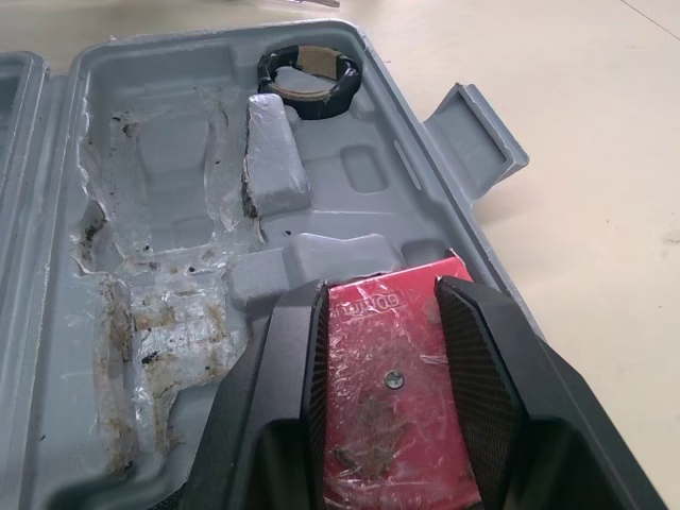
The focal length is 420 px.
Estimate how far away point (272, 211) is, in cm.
13.9
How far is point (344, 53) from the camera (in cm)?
18.8
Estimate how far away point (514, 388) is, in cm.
6.2
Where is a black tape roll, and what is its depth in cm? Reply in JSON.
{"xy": [317, 61], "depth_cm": 18.7}
